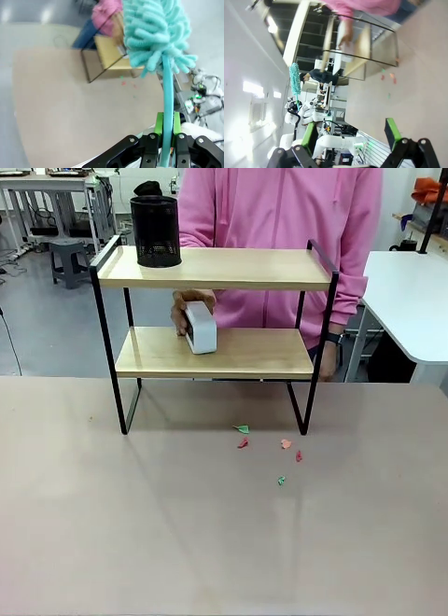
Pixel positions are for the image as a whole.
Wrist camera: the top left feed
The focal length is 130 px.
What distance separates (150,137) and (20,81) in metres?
0.58

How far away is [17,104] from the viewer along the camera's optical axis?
0.42m

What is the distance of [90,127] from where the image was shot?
2.273ft

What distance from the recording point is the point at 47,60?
0.61 metres

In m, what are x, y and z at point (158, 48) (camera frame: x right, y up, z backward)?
(0.047, 0.046, -0.126)

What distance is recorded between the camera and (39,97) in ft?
1.68

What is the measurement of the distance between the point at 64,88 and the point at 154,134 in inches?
24.94

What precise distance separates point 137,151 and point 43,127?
0.51 meters

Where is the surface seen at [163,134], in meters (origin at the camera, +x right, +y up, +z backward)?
(0.049, -0.044, -0.116)

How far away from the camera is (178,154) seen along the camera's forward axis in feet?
0.25

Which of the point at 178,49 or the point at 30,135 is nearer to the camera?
the point at 178,49

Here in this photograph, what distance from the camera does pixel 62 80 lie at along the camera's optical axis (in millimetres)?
663

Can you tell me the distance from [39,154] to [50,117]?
0.603 feet

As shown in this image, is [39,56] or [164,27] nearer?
[164,27]

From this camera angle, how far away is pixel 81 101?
71.9cm

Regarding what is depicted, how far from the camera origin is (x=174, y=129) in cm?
11.0

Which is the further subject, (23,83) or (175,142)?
(23,83)
